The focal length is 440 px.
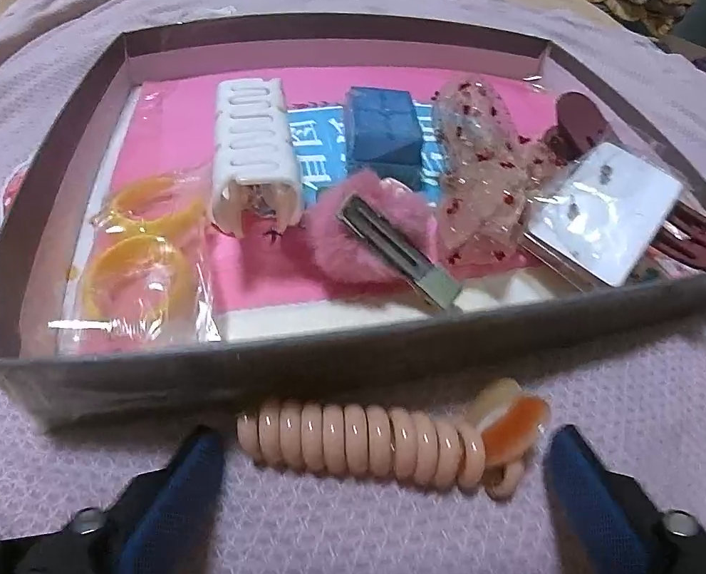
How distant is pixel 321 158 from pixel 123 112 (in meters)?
0.13

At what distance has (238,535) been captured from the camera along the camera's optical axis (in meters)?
0.10

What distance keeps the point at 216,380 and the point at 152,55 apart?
0.23 meters

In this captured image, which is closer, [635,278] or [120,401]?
[120,401]

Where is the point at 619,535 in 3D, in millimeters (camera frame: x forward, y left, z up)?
(64, -52, -48)

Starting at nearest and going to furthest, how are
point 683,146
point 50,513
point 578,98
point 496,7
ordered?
point 50,513, point 578,98, point 683,146, point 496,7

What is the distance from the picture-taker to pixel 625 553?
6.0 cm

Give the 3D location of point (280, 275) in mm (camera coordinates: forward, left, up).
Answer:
(149, 25, 4)

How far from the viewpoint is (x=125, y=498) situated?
0.07 meters

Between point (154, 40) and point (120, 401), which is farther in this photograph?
point (154, 40)

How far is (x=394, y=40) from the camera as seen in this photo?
10.28 inches

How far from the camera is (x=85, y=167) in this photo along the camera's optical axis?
0.17 m

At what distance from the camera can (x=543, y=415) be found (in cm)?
10.6

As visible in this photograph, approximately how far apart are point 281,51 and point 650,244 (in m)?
0.23

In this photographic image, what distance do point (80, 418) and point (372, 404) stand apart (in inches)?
3.39

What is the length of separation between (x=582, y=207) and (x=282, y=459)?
13.4 cm

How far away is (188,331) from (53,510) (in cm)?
6.9

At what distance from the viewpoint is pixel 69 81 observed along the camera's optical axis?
0.23m

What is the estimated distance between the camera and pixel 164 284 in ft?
0.42

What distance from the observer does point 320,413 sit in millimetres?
105

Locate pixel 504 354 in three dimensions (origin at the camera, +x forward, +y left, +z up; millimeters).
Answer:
(126, -46, -20)

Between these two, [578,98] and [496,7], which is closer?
[578,98]

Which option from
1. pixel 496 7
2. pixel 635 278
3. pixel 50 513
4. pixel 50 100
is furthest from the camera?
pixel 496 7
